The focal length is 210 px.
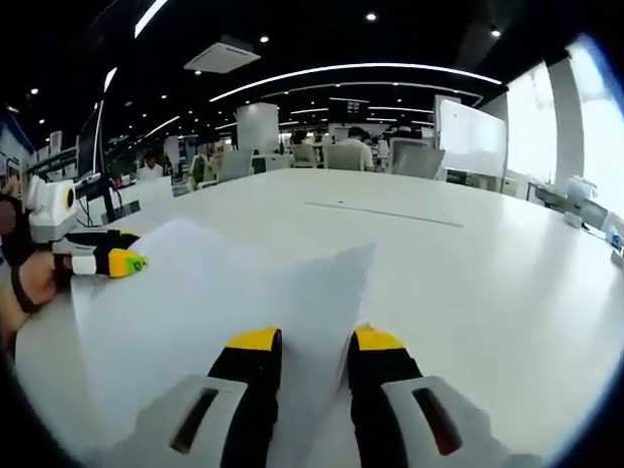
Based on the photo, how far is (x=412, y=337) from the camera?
115 millimetres

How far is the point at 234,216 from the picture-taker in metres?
0.352

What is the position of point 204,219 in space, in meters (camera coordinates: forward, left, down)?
(0.344, 0.194, -0.025)

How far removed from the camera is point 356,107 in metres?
2.565

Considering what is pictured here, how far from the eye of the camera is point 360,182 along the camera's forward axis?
0.629 meters

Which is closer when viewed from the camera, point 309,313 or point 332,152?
point 309,313

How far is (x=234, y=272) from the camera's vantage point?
0.194m

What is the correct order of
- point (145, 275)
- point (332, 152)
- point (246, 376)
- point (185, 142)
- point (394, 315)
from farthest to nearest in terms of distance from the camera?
point (185, 142), point (332, 152), point (145, 275), point (394, 315), point (246, 376)

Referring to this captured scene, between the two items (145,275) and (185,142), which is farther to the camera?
(185,142)

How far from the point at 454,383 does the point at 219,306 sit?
0.172 meters

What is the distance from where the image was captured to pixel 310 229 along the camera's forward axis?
28.7cm

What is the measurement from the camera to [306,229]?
28.7cm

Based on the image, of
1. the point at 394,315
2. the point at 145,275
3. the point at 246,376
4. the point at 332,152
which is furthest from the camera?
the point at 332,152

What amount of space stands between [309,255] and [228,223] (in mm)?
169

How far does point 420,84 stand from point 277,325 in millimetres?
5714

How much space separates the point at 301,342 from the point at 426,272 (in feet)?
0.460

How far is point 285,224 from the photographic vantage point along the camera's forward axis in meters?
0.308

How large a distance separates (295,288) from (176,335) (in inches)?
4.02

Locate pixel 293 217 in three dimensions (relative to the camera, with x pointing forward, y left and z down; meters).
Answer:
(0.337, 0.030, -0.026)

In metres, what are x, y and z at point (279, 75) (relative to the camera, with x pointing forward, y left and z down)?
(3.514, 0.703, -3.369)

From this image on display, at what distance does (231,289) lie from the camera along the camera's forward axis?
0.552ft

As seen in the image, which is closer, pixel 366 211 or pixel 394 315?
pixel 394 315
